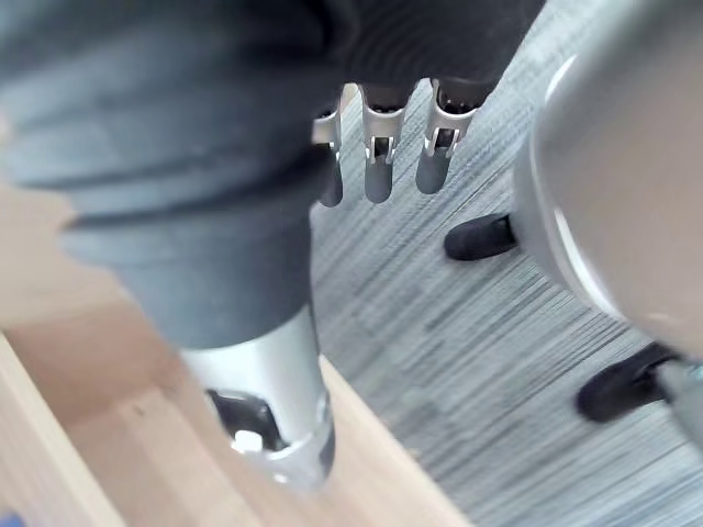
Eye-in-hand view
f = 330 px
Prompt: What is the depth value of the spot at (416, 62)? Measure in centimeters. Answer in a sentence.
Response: The spot at (416, 62) lies at roughly 6.2 cm from the camera.

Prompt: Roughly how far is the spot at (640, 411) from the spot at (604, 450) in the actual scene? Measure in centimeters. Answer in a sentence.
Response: distance from the spot at (640, 411) to the spot at (604, 450) is roughly 8.5 cm

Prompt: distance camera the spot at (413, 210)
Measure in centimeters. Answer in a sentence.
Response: From where the picture was taken, the spot at (413, 210) is about 61.4 cm away.

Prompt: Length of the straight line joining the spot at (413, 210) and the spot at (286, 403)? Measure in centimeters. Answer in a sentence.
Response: Taking depth into account, the spot at (413, 210) and the spot at (286, 403) are 59.0 cm apart.

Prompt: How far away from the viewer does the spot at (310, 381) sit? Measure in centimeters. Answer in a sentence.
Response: In this image, the depth of the spot at (310, 381) is roughly 6.2 cm.

